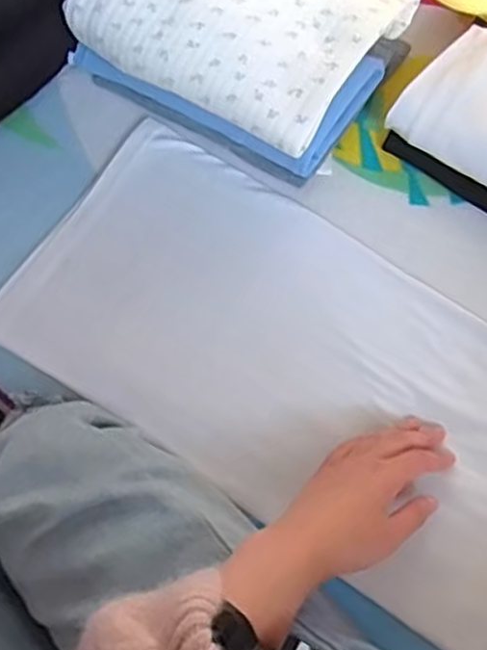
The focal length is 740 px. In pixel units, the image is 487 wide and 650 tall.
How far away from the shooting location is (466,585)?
0.538m

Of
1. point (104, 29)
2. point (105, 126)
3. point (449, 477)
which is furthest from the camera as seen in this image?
point (105, 126)

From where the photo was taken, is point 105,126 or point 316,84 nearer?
point 316,84

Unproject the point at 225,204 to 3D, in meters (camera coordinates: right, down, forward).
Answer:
(-0.016, -0.107, 0.651)

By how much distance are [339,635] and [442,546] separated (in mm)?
111

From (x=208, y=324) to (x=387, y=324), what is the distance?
0.148 metres

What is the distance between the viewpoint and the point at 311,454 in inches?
22.65

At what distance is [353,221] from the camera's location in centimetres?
64.2

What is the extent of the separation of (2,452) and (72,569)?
0.097 metres

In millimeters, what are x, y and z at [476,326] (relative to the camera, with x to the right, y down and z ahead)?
(191, 1, 595)

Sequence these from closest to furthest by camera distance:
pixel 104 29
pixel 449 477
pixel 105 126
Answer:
pixel 449 477 → pixel 104 29 → pixel 105 126

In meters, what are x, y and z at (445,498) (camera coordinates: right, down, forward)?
(0.151, 0.129, 0.558)

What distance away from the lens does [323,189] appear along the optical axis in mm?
659

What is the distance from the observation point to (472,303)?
0.613 m

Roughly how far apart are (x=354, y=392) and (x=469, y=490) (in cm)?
11.2

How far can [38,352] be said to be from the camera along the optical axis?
61.7cm

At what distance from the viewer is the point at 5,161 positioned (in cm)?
68.2

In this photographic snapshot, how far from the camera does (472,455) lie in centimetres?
56.8

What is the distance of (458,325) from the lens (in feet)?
1.957

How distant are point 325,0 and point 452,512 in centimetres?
43.1

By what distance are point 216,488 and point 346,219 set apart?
25.5 centimetres

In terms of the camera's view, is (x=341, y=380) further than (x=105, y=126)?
No

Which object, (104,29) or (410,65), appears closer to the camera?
(104,29)
